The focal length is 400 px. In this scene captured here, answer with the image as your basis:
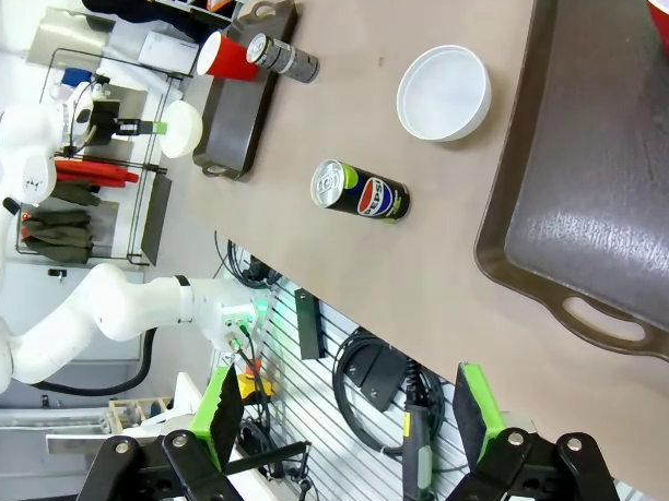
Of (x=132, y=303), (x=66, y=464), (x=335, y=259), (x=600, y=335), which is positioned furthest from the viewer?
(x=66, y=464)

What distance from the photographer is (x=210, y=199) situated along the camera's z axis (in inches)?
34.92

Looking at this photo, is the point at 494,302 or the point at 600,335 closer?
the point at 600,335

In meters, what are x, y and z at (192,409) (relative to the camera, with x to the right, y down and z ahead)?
(-0.428, 0.477, 1.077)

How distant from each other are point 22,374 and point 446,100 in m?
0.923

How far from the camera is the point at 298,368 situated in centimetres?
83.4

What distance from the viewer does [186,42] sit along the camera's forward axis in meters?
3.080

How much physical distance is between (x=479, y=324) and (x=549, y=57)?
295 mm

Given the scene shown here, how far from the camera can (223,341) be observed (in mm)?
929

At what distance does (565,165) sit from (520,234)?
82 millimetres

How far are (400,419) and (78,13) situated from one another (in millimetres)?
3803

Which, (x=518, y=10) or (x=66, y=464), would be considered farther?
(x=66, y=464)

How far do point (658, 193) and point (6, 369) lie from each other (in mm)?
1042

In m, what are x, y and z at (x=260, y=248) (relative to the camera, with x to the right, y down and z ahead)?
(-0.133, -0.004, 0.707)

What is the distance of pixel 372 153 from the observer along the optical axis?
20.49 inches

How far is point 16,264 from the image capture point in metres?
3.105

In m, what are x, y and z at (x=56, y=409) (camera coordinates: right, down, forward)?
(-3.209, 1.802, 3.505)

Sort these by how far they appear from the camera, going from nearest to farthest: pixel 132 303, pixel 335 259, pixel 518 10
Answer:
pixel 518 10 < pixel 335 259 < pixel 132 303

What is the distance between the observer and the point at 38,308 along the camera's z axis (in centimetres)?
339.4

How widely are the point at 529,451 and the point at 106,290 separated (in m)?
0.848

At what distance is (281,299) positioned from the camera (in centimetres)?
89.6

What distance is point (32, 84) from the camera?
251.2cm

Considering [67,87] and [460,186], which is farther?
[67,87]
